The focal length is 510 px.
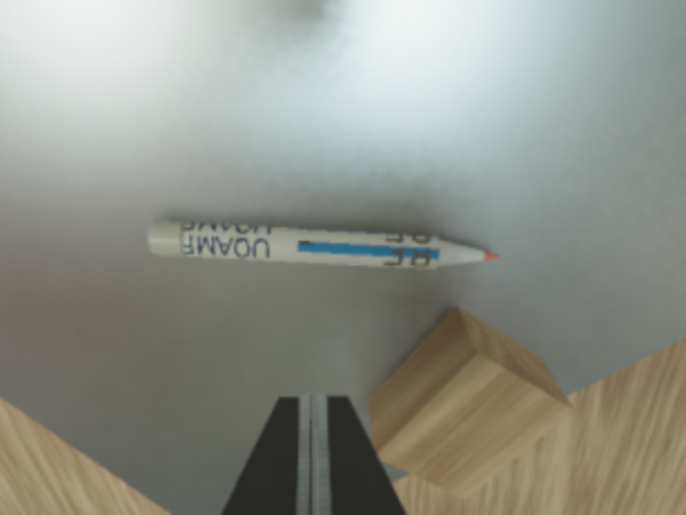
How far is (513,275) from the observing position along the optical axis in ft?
0.50

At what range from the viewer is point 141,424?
6.69 inches

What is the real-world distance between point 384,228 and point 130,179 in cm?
6.8

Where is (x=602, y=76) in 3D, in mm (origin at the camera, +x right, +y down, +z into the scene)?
(61, -42, 129)

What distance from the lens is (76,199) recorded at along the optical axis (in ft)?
0.44

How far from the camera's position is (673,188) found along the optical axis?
14.2cm

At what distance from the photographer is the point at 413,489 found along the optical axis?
0.19 meters

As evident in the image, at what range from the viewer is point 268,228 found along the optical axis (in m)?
0.14

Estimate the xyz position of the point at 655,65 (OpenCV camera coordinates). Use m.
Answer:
(0.073, -0.044, 0.129)

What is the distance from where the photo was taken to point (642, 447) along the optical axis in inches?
7.30

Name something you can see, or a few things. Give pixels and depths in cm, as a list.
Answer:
- pen (308, 246): 13.5 cm
- block (464, 406): 14.1 cm

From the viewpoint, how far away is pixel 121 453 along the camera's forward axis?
0.17 meters
